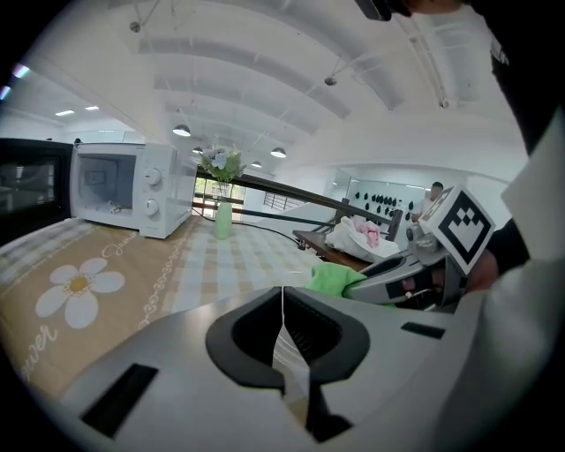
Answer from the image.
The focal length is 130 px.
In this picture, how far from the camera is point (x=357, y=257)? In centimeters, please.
It's 58.5 cm away.

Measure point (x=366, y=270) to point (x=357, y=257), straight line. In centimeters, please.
~48.4 cm

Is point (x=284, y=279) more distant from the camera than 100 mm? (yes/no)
yes

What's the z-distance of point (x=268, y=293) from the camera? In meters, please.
It's 0.092 m away.

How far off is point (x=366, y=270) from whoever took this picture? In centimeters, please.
Approximately 17.6 cm.

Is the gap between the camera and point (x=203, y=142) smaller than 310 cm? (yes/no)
no

